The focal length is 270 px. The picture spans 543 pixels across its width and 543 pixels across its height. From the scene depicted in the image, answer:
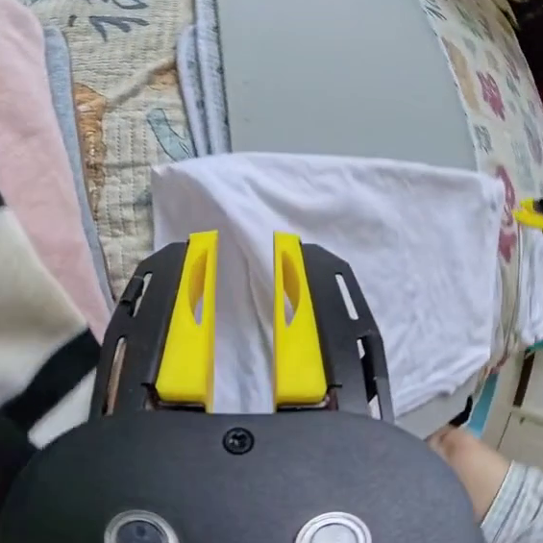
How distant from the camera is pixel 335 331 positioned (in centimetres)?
8.2

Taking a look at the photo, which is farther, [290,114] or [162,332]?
[290,114]

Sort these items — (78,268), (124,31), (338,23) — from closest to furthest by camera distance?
1. (78,268)
2. (124,31)
3. (338,23)

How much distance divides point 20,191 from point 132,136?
17.0 cm

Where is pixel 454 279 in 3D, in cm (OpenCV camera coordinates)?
(31.3, 2.3, 41.0)

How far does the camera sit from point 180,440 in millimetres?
50

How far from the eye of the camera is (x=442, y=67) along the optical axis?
15.97 inches

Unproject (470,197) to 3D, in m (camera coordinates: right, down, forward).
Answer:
(0.376, -0.122, 0.418)

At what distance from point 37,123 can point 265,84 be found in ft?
0.861

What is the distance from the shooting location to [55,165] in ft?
0.474

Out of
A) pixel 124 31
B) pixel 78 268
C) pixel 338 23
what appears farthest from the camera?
pixel 338 23

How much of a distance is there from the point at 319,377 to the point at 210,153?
281mm

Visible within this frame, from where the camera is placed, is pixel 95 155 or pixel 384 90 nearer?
pixel 95 155

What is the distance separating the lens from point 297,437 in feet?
0.173

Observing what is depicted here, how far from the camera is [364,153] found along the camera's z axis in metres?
0.336

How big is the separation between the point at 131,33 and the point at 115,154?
0.608 feet

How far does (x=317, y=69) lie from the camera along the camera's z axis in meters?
0.305

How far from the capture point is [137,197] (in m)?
0.268

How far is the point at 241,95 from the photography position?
10.85 inches

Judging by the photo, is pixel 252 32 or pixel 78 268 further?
pixel 252 32

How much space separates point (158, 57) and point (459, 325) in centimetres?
63.4

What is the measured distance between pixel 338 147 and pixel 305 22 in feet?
0.698

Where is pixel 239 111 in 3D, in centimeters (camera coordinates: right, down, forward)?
(-3.5, -18.6, 27.7)
